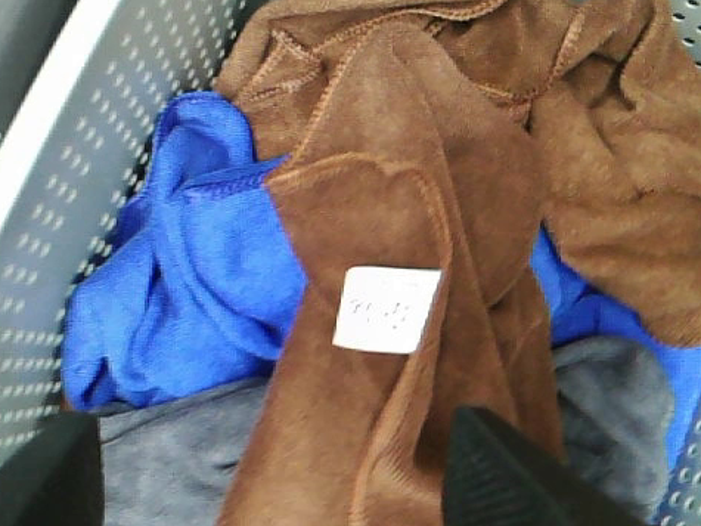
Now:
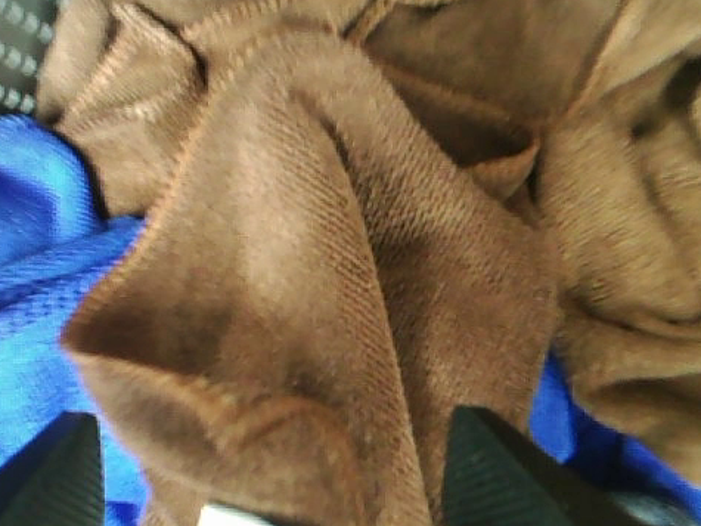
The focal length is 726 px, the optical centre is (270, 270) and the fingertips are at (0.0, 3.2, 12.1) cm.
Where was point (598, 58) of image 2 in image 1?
[561, 51]
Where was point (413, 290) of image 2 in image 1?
[463, 175]
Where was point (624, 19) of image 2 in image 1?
[573, 25]
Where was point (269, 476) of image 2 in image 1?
[392, 230]
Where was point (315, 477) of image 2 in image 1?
[419, 226]
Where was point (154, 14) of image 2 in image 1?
[295, 38]
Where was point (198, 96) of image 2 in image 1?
[326, 77]
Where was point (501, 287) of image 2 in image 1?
[514, 169]
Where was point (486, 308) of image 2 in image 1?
[505, 182]
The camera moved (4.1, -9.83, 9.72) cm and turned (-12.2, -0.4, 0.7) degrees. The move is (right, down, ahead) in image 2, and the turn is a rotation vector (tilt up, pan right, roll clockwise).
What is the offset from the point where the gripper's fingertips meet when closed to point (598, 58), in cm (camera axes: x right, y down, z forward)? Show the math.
In image 1: (561, 51)
Lens distortion: small
With the camera's turn undone = (561, 51) rotated by (12.2, 0.4, -0.7) degrees = (591, -137)
Parallax in y = -137 − 58 = -195 px
Pixels from centre = -137 − 270 = -407 px
Depth = (focal length × move down − pixels from centre × move ahead) / parallax = (726 × (-9.83) − (-407) × 9.72) / (-195) = (-7136.58 − (-3956.04)) / (-195) = -3180.54 / (-195) = 16.3 cm
Right of the camera = (x − centre x) × depth / focal length = (598 − 270) × 16.3 / 726 = 7.4 cm
Down from the camera = (y − centre y) × depth / focal length = (58 − 270) × 16.3 / 726 = -4.8 cm
Offset = (right, down, depth) − fingertips = (7.4, -4.8, 16.3) − (0.0, 3.2, 12.1) = (7.4, -8.0, 4.2) cm
Would closing now pinch that exact spot? no
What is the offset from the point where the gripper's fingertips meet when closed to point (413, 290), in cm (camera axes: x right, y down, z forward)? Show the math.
In image 1: (463, 175)
Lens distortion: small
With the camera's turn undone = (463, 175) rotated by (12.2, 0.4, -0.7) degrees = (477, 8)
Parallax in y = 8 − 290 = -282 px
Pixels from centre = 8 − 270 = -262 px
Depth = (focal length × move down − pixels from centre × move ahead) / parallax = (726 × (-9.83) − (-262) × 9.72) / (-282) = (-7136.58 − (-2546.64)) / (-282) = -4589.94 / (-282) = 16.3 cm
Right of the camera = (x − centre x) × depth / focal length = (413 − 270) × 16.3 / 726 = 3.2 cm
Down from the camera = (y − centre y) × depth / focal length = (290 − 270) × 16.3 / 726 = 0.4 cm
Offset = (right, down, depth) − fingertips = (3.2, 0.4, 16.3) − (0.0, 3.2, 12.1) = (3.2, -2.8, 4.2) cm
Would closing now pinch that exact spot? no
